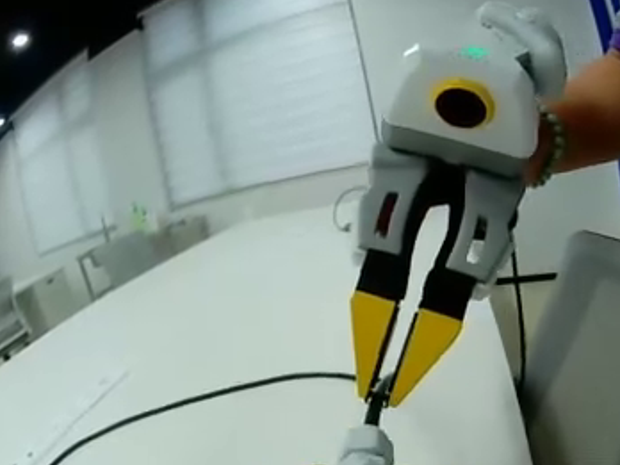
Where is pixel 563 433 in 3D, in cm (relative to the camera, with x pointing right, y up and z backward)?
(20.2, -15.5, -21.9)

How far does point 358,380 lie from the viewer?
16.2 cm

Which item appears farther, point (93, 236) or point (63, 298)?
point (93, 236)

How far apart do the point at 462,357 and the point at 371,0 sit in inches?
90.92

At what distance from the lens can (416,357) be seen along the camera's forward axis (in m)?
0.159

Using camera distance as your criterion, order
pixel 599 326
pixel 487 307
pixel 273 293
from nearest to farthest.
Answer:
pixel 599 326, pixel 487 307, pixel 273 293

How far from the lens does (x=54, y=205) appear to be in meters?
3.359

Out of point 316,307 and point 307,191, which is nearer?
point 316,307

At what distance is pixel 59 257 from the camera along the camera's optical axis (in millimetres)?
3495

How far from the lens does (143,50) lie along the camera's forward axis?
263.8cm

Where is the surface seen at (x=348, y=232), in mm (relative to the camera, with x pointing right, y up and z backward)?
(126, 1, -1246)

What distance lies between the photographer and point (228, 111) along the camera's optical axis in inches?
98.76

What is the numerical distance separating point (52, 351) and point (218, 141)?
2.033m

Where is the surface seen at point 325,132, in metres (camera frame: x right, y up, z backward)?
(0.083, 0.633, -2.329)

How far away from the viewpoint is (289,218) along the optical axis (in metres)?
1.876

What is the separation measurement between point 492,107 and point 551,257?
232.9 cm

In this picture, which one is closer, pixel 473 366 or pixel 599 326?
pixel 599 326

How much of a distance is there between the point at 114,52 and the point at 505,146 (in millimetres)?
3544

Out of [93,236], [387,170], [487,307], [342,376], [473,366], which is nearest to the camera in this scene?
[387,170]

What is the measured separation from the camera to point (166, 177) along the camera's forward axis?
9.164ft

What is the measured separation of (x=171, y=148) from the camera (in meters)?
2.726

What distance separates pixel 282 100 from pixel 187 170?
0.883 metres

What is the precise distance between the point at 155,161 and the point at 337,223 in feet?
6.580
